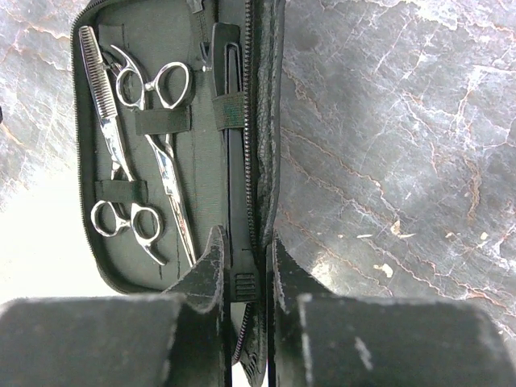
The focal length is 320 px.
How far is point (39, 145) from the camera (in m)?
0.257
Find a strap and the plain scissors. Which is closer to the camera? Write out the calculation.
Strap: pixel (228, 105), depth ≈ 14.0 cm
Plain scissors: pixel (165, 160), depth ≈ 20.7 cm
Comparison: 14.0 < 20.7
Closer to the camera: strap
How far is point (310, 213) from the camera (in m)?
0.190
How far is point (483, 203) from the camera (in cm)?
16.0
